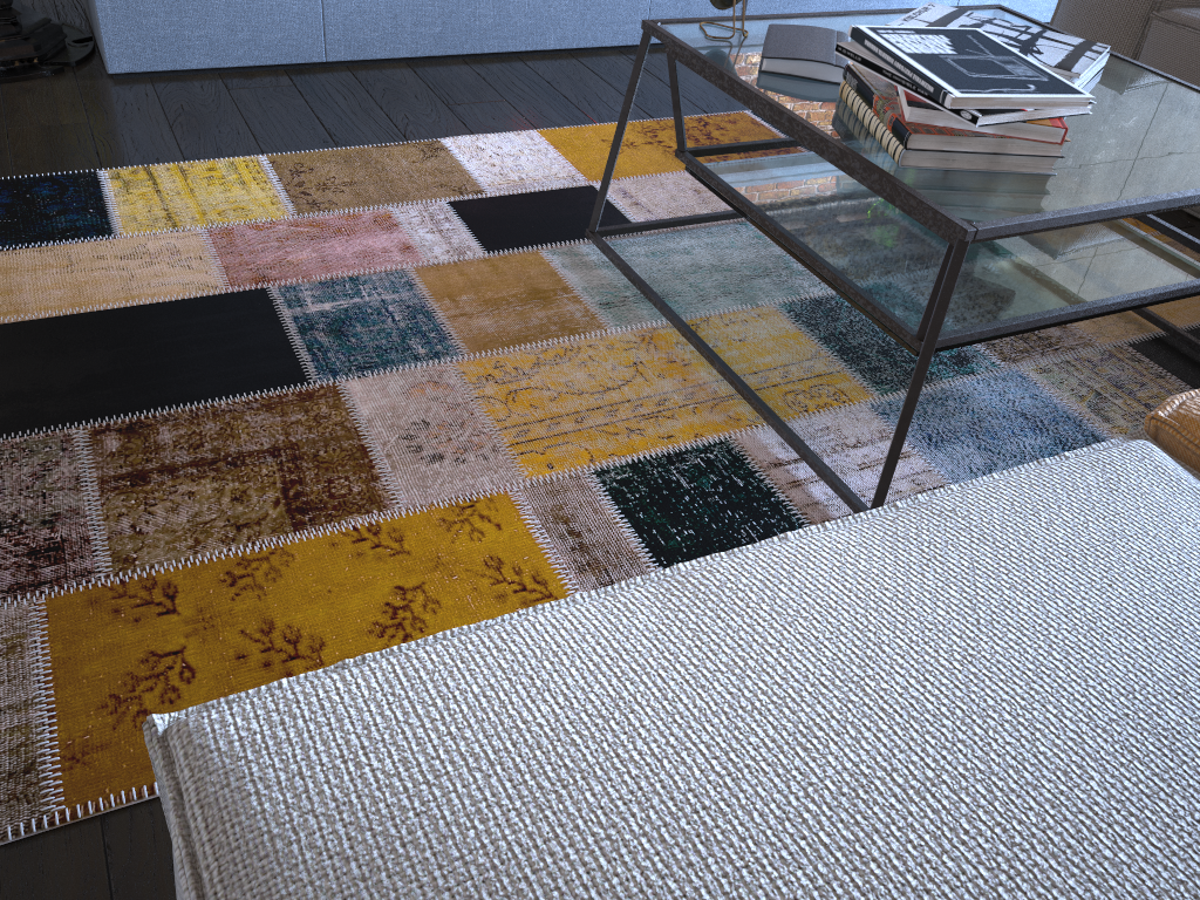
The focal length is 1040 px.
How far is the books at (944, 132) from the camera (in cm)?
134.6
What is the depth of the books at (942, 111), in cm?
132.4
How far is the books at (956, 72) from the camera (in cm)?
131.4
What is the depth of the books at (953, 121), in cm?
133.6
